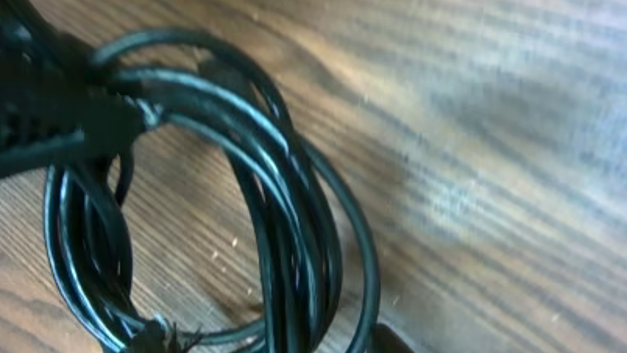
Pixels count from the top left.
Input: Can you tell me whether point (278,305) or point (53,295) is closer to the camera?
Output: Pretty sure it's point (278,305).
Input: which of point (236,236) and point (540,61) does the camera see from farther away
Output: That's point (236,236).
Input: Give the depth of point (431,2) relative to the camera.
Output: It's 171 mm away.
